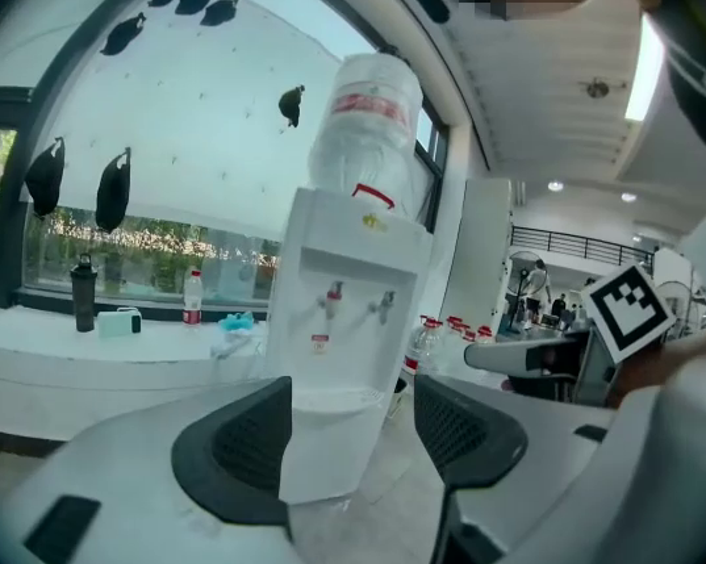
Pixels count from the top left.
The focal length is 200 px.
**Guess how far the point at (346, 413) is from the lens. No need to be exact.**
0.39 meters

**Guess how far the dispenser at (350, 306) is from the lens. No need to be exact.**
0.39 meters

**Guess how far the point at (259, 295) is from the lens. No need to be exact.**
0.93 meters

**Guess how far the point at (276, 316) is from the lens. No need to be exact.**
0.32 meters

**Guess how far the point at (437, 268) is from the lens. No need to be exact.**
1.81 meters

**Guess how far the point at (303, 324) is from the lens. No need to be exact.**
0.36 meters

